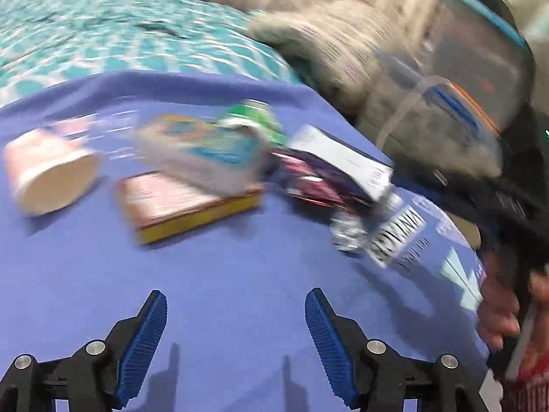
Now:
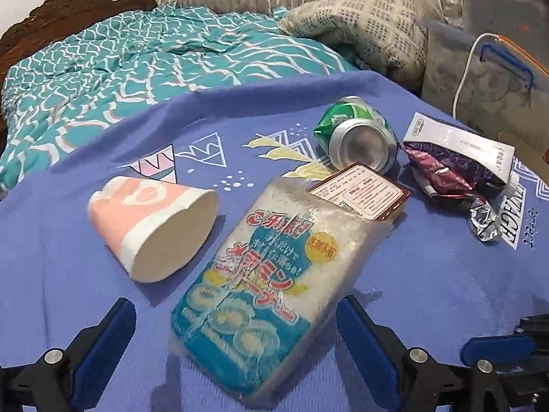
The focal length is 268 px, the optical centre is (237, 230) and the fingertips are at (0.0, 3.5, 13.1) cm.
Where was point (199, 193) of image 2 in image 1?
[83, 154]
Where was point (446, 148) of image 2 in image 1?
[325, 160]
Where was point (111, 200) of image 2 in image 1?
[23, 147]
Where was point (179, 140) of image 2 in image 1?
[104, 110]
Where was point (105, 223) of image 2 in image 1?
[12, 164]
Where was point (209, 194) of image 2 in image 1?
[90, 156]
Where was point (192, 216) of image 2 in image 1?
[72, 170]
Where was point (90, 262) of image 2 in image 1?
out of view
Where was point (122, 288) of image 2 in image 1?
[15, 218]
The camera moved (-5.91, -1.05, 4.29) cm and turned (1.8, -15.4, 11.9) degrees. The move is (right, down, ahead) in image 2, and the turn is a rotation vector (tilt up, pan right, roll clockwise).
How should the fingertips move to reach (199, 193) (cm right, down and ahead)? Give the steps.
Match in image 1: (83, 154)
Lens distortion: too large to triangulate
Depth by eye ≈ 18.6 cm
Right of the camera = (x - centre x) * depth / focal length = (199 - 237) * 18.6 / 268 = -2.6 cm
Down from the camera = (y - centre y) * depth / focal length = (193 - 230) * 18.6 / 268 = -2.6 cm
Offset = (right, down, depth) - fingertips = (-2.6, -2.6, 18.6) - (0.0, 3.5, 13.1) = (-2.6, -6.1, 5.5) cm
Would the fingertips close on that exact spot? no
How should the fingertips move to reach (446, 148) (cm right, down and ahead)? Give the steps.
Match in image 1: (325, 160)
Lens distortion: too large to triangulate
Depth by eye ≈ 19.1 cm
Right of the camera ≈ 20.2 cm
Down from the camera ≈ -8.0 cm
Offset = (right, down, depth) - fingertips = (20.2, -8.0, 19.1) - (0.0, 3.5, 13.1) = (20.2, -11.5, 6.0) cm
Would the fingertips close on that exact spot? no
